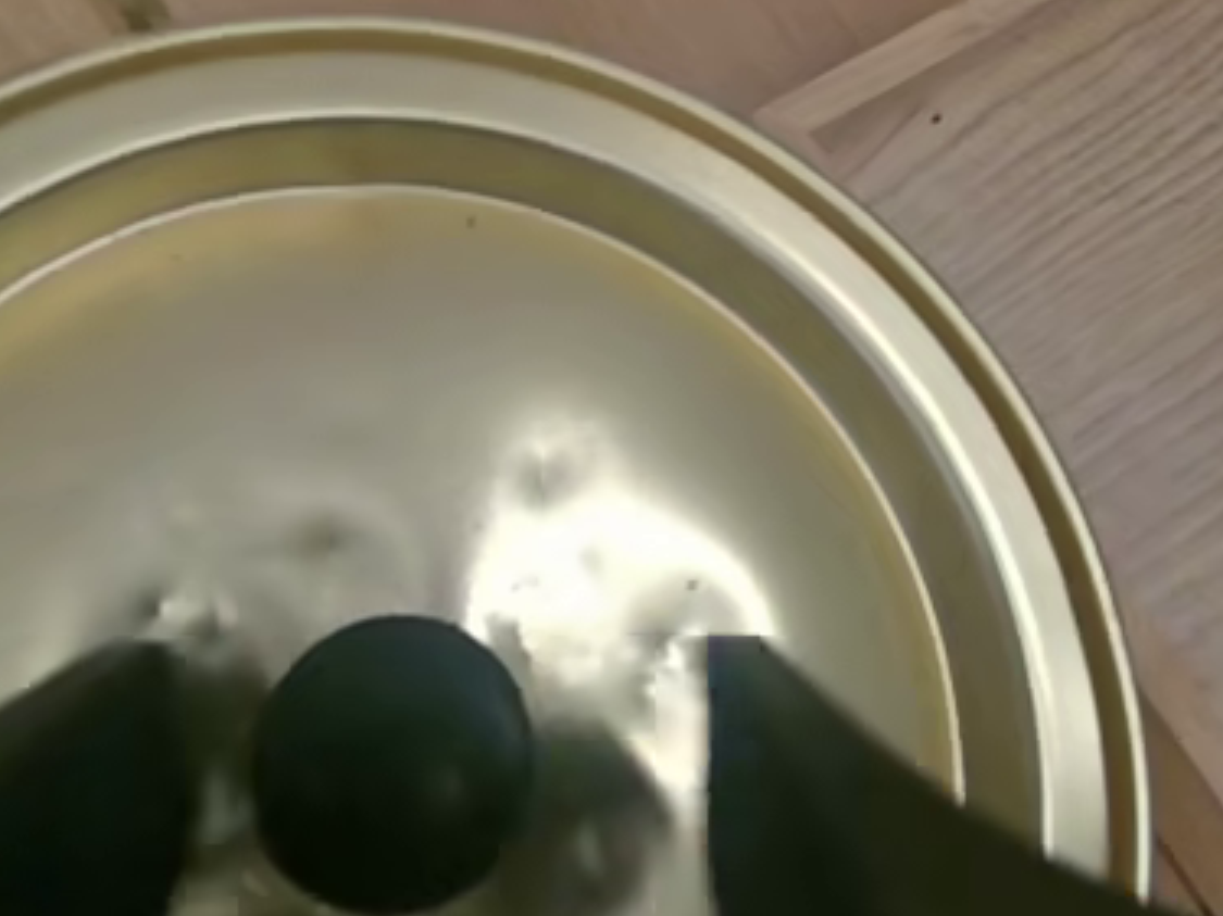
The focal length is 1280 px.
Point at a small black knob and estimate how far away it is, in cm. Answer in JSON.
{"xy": [396, 748], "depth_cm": 10.5}
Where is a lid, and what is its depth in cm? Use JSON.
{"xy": [229, 343], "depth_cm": 14.3}
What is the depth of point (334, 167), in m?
0.15
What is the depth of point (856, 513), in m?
0.15
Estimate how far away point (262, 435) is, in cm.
13.9
